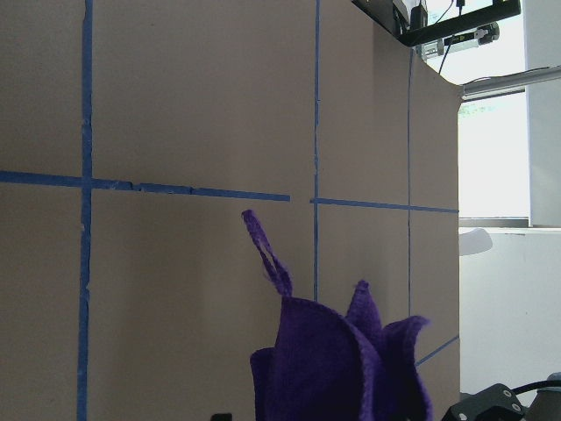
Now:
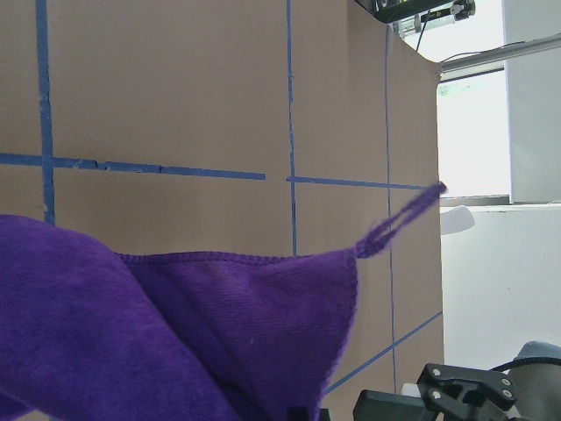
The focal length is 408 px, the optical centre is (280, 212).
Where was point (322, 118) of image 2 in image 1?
[346, 141]
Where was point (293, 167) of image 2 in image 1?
[316, 189]
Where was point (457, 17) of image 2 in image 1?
[480, 42]
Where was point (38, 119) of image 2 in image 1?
[79, 142]
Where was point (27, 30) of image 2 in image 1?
[73, 57]
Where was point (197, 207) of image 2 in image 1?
[224, 228]
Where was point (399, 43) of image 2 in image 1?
[422, 66]
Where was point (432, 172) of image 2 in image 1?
[452, 193]
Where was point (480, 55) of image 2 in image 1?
[503, 79]
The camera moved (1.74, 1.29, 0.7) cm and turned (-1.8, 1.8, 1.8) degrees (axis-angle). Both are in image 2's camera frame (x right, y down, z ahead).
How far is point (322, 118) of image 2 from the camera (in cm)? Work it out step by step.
Match in image 1: (346, 141)
Lens distortion: small
Without the rotation = (346, 141) rotated by (1.8, -1.8, -1.8) degrees = (331, 126)
Shift in x = 331 − 322 = 9 px, too small to triangulate
Depth by eye ≈ 78.0 cm
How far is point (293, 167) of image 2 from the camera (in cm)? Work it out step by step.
Match in image 1: (316, 189)
Lens distortion: small
Without the rotation = (316, 189) rotated by (1.8, -1.8, -1.8) degrees = (302, 175)
Shift in x = 302 − 293 = 9 px, too small to triangulate
Depth by eye ≈ 70.6 cm
